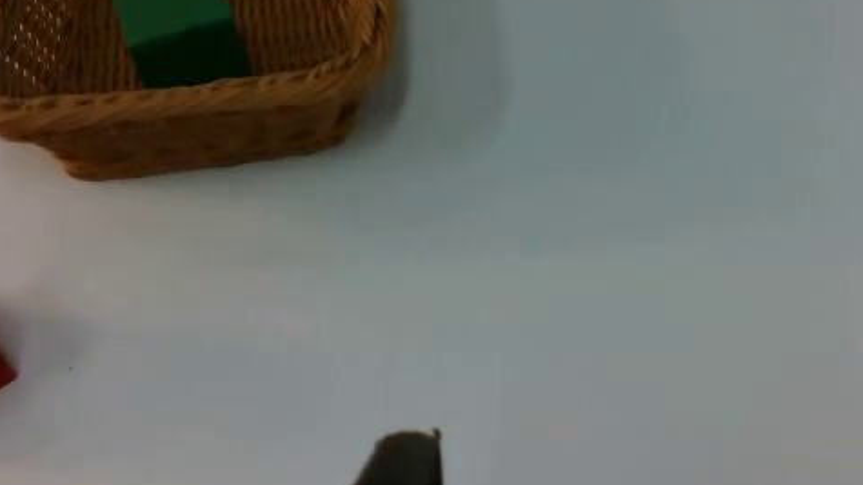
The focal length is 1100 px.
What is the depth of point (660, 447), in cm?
42.2
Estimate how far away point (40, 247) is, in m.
0.51
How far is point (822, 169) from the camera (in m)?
0.51
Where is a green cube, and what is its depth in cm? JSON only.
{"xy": [173, 13], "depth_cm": 50.6}
